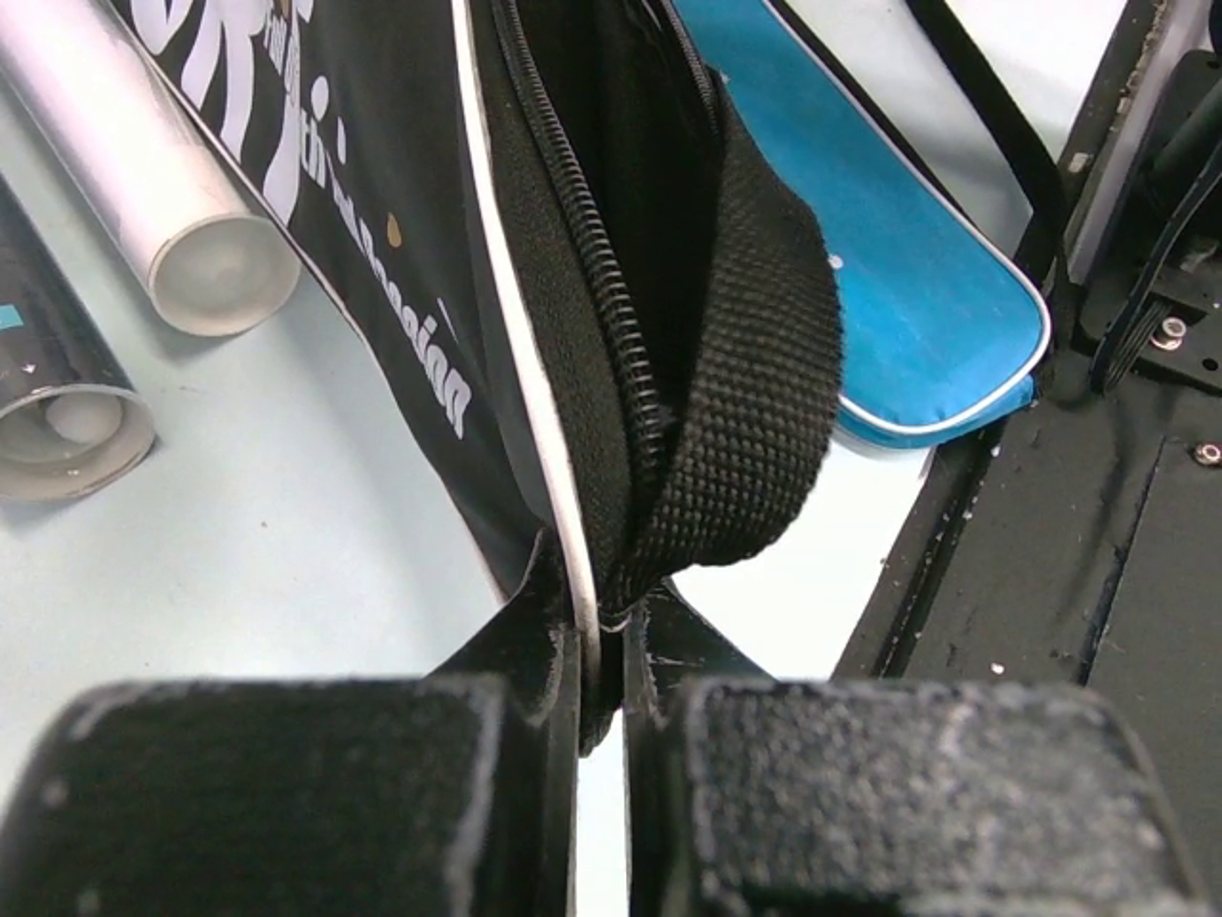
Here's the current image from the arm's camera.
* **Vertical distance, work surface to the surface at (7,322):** 0.060 m
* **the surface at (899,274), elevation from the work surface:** 0.016 m
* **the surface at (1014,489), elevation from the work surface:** 0.000 m
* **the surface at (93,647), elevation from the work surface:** 0.000 m
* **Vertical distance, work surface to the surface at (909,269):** 0.017 m
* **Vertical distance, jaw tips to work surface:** 0.149 m
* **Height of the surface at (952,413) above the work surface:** 0.017 m
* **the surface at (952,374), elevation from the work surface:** 0.018 m
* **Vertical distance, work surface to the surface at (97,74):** 0.063 m
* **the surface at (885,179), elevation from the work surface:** 0.017 m
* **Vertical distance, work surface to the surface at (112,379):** 0.043 m
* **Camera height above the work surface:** 0.293 m
